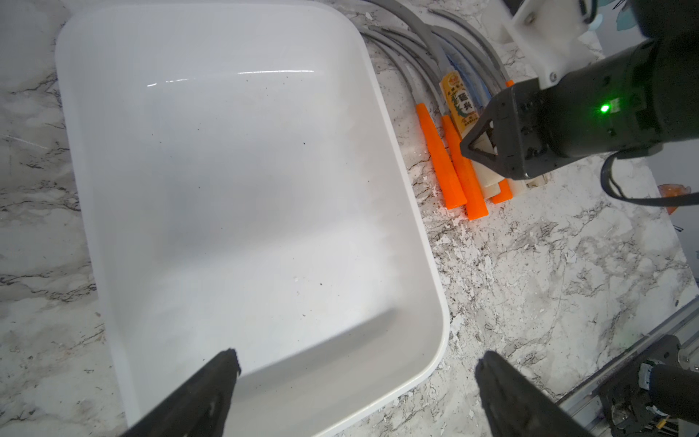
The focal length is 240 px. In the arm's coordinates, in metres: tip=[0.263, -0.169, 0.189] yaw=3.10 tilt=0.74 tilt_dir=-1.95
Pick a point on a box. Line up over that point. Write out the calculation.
Box: pixel (226, 189)
Spot straight below the gripper: (304, 310)
Offset right in the picture: about -0.084 m
Offset up in the picture: about 0.117 m
Picture right, in the arm's axes = (cos(yaw), sin(yaw)) = (cos(3.10), sin(3.10)) = (-0.999, 0.042)
Picture up, in the arm's axes = (-sin(yaw), cos(yaw)) = (-0.042, -0.999)
Move = offset right * picture right + offset up * picture up = -0.084 * (-0.999, 0.042) + 0.117 * (-0.042, -0.999) = (0.079, -0.120) m
New position = tip + move = (0.263, -0.169) + (0.079, -0.120) = (0.342, -0.289) m
Distance to move = sqrt(0.079^2 + (-0.120)^2) = 0.144 m
Already lined up (within 0.02 m)? 0.144 >= 0.02, so no
